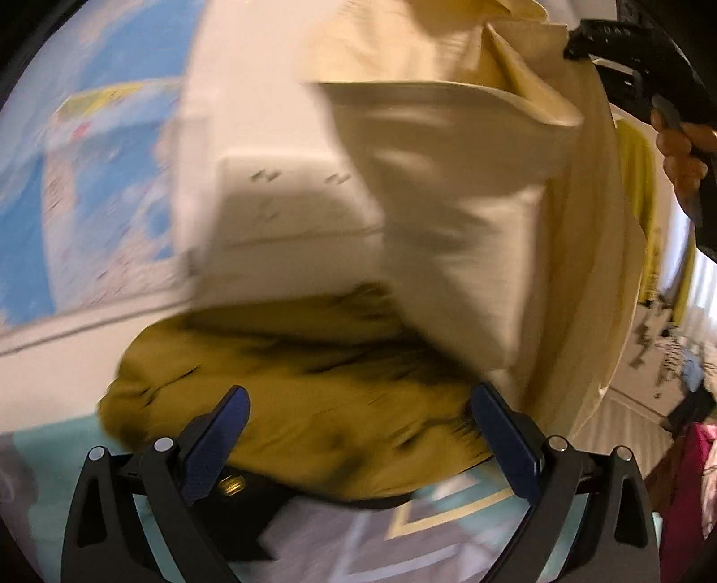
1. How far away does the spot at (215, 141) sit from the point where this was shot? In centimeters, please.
Approximately 16.5 centimetres
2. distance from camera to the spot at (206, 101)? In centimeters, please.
Approximately 14.2 centimetres
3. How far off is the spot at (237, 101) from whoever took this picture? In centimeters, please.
Approximately 16.0 centimetres
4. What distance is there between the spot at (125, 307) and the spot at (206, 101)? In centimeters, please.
Approximately 17.0 centimetres
